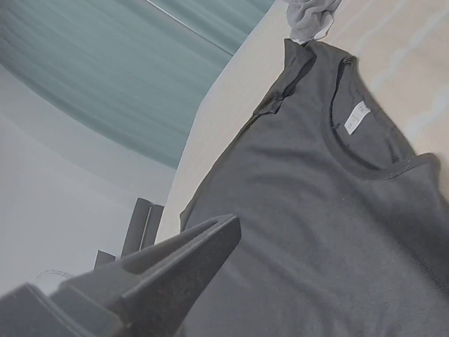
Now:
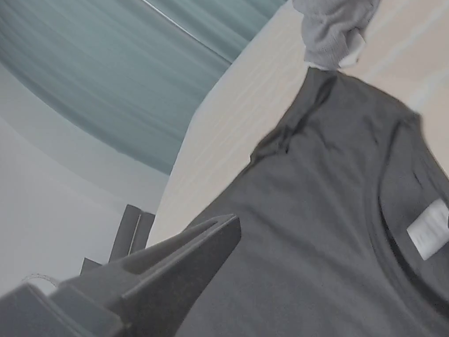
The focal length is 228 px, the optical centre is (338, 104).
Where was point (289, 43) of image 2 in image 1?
[281, 30]
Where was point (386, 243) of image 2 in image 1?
[331, 129]
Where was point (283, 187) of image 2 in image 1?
[275, 123]
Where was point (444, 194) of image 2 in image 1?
[363, 95]
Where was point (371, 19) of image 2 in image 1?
[339, 3]
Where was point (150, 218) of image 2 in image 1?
[159, 210]
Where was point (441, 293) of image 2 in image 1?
[358, 149]
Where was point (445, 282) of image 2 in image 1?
[361, 142]
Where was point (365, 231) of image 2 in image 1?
[320, 127]
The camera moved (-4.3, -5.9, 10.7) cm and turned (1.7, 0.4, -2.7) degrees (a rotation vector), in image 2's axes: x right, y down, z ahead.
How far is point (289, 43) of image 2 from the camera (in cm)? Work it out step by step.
Match in image 1: (281, 30)
Lens distortion: small
Corrected for the turn = (281, 30) rotated by (-1.7, -0.4, 2.7) degrees = (283, 35)
Disparity in y = 35 - 43 = -8 px, too small to triangulate
Depth by eye ≈ 56.2 cm
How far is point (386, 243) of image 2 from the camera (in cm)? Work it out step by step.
Match in image 1: (331, 129)
Lens distortion: too large to triangulate
Depth by eye ≈ 13.8 cm
